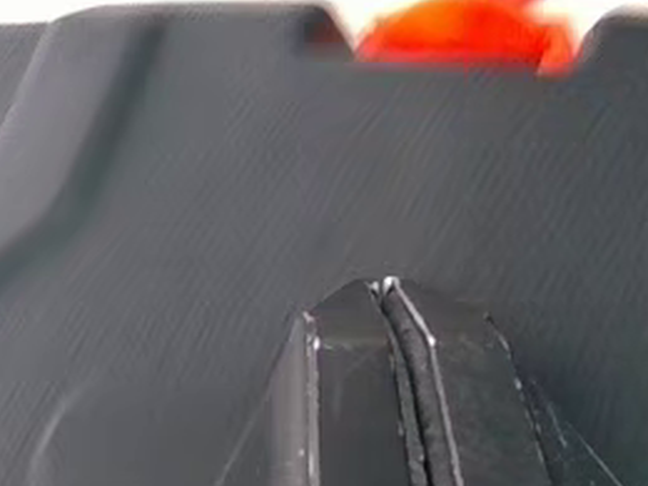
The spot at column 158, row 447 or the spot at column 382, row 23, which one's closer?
The spot at column 158, row 447.
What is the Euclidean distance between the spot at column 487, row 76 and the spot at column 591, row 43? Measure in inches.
They're about 0.6 inches apart.
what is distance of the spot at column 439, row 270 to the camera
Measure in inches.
Roughly 4.3 inches.
